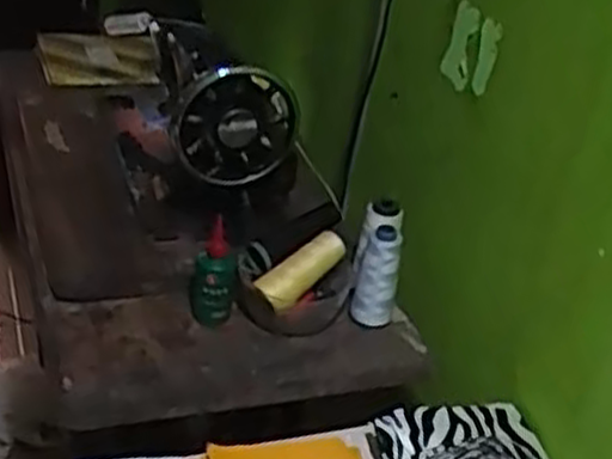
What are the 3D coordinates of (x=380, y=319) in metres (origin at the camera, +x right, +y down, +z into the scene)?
(0.083, 0.100, 1.017)

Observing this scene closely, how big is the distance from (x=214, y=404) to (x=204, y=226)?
0.241 meters

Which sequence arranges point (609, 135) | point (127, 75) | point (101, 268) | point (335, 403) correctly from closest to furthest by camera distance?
point (609, 135) → point (335, 403) → point (101, 268) → point (127, 75)

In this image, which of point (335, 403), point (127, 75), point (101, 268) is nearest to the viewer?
point (335, 403)

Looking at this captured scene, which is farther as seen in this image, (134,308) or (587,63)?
(134,308)

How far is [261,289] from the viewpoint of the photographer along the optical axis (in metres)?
0.958

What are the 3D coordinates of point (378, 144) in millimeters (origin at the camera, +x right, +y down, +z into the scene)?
(92, -108, 1175)

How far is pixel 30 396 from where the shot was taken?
5.591ft

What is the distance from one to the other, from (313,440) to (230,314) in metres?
0.230

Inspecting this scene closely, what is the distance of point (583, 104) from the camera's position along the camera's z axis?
805mm

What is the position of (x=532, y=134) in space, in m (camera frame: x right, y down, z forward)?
(0.218, -0.091, 0.893)

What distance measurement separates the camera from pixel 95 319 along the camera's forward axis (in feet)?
3.207

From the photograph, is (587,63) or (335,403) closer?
(587,63)

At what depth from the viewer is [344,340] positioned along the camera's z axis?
1.011 m

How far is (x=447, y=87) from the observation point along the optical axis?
1.031m

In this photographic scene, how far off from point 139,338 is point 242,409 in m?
0.135

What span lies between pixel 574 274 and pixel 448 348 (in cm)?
18.4

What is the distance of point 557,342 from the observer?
0.853m

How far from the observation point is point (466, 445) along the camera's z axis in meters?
0.806

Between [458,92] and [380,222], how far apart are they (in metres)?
0.160

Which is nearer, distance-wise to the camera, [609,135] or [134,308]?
[609,135]

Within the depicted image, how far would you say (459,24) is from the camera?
982 millimetres

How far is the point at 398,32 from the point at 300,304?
1.180 feet
